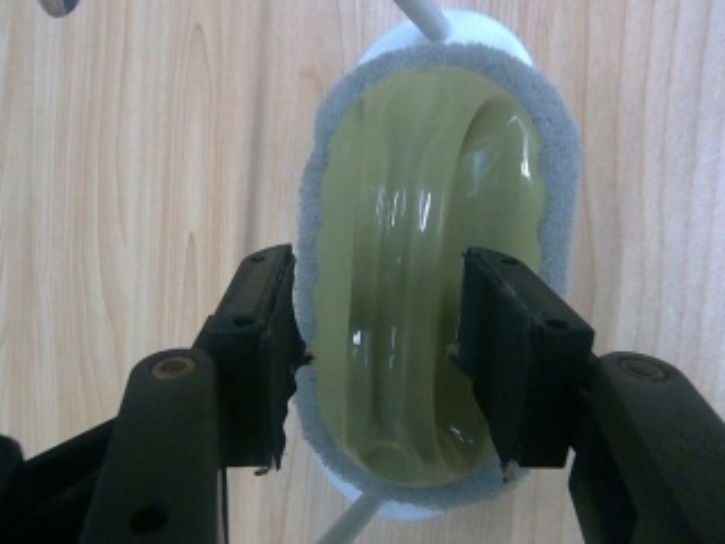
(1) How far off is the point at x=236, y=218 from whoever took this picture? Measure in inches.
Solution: 8.6 in
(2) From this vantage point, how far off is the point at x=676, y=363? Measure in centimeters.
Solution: 15.6 cm
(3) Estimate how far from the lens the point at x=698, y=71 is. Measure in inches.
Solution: 5.9 in
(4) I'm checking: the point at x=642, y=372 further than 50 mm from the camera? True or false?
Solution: True
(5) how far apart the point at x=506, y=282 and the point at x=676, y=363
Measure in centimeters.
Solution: 10.2 cm
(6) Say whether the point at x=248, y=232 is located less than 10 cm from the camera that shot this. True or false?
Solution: False
